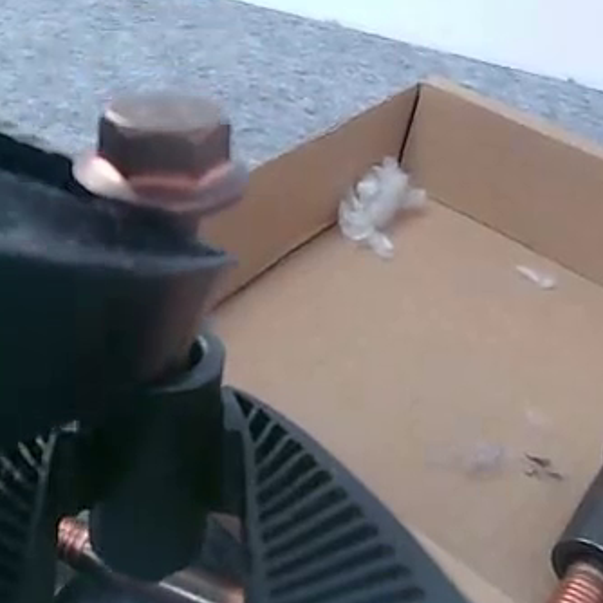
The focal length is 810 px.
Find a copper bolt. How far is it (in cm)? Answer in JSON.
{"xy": [161, 157], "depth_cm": 8.1}
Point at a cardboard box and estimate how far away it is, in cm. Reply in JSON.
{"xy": [414, 358], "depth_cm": 22.1}
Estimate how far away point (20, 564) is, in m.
0.085
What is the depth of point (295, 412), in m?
0.202
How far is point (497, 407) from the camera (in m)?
0.209
